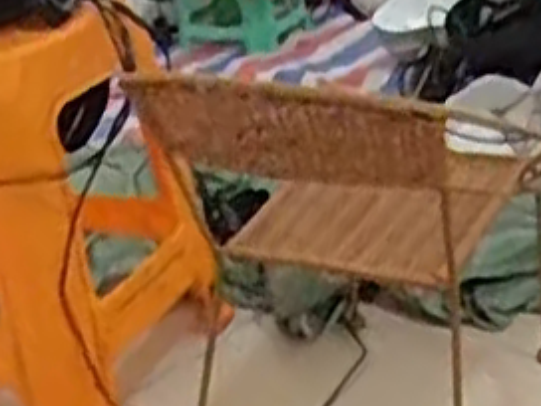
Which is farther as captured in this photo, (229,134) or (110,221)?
(110,221)

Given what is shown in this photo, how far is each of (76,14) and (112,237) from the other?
18.33 inches

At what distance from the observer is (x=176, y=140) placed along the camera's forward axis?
112.0 cm

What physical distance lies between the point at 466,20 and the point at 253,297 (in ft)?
1.98

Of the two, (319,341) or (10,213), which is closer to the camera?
(10,213)

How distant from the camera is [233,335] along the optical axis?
1.66m

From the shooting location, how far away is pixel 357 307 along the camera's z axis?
1.61m

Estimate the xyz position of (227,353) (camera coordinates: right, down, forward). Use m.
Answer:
(-0.055, 0.200, 1.643)

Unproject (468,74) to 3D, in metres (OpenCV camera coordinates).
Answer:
(0.333, -0.217, 2.021)

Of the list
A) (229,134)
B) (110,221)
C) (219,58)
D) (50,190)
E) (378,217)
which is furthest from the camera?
(219,58)

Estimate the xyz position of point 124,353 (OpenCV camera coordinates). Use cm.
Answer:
(-18.1, 18.8, 156.2)

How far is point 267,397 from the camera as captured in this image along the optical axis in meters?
1.61

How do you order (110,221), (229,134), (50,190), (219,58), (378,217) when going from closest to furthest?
(229,134) < (50,190) < (378,217) < (110,221) < (219,58)

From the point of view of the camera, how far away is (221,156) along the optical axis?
1100mm

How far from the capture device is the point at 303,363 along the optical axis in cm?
159.3

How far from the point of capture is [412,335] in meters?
1.51

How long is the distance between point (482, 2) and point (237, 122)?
96.3 centimetres

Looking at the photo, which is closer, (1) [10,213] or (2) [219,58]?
(1) [10,213]

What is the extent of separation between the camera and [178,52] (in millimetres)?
2638

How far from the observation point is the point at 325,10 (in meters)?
2.70

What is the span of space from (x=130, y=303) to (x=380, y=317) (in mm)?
320

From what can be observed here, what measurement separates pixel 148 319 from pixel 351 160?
0.58 m

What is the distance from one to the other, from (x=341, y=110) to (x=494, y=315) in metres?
0.65
